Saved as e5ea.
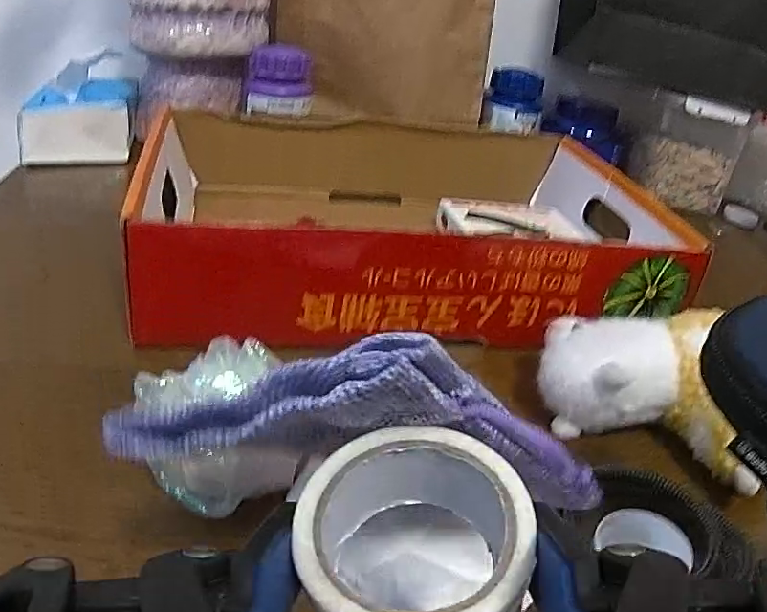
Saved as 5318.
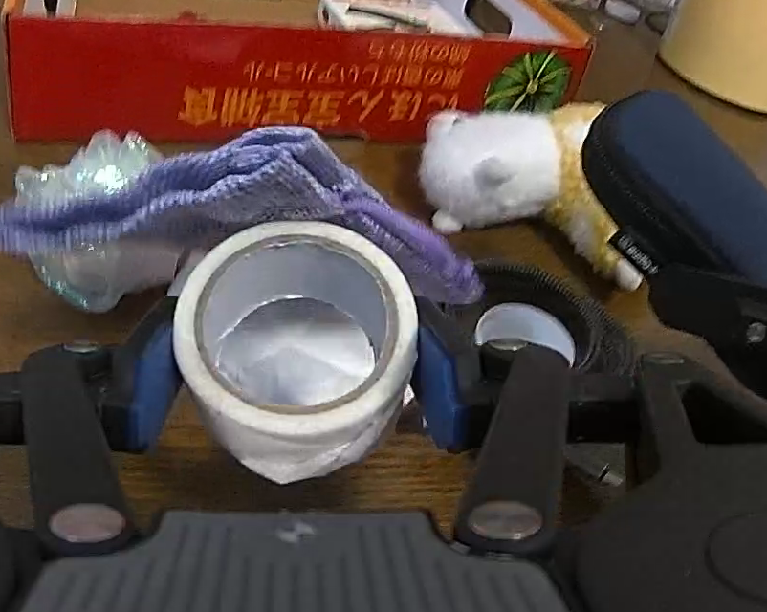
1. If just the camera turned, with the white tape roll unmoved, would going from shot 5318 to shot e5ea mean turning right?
no
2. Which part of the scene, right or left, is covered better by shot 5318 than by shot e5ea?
right
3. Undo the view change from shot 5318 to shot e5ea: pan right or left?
right
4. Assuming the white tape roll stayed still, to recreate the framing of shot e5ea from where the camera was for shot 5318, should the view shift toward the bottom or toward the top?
toward the top
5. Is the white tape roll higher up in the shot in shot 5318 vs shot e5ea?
yes
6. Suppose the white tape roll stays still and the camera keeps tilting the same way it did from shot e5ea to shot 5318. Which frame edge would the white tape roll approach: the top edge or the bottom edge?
the top edge
